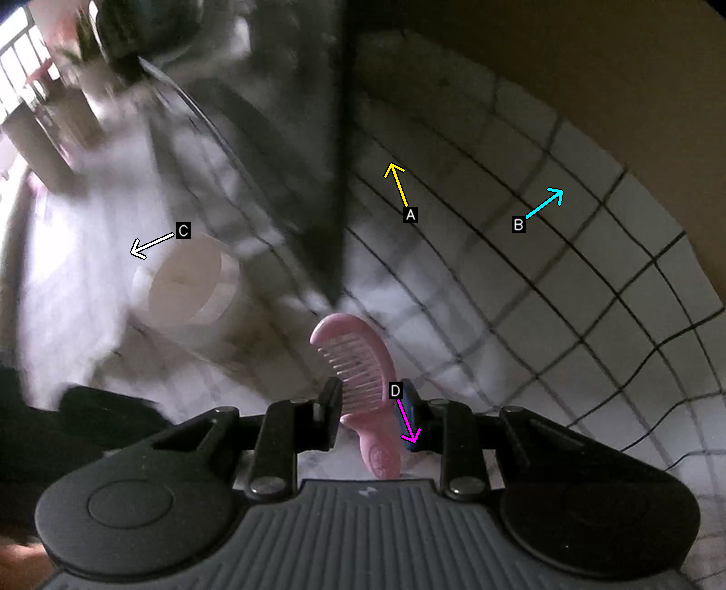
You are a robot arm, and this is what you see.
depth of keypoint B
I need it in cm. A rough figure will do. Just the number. 18
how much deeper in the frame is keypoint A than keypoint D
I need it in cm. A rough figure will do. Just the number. 17
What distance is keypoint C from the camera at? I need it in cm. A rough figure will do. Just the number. 30
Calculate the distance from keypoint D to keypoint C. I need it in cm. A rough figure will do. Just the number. 36
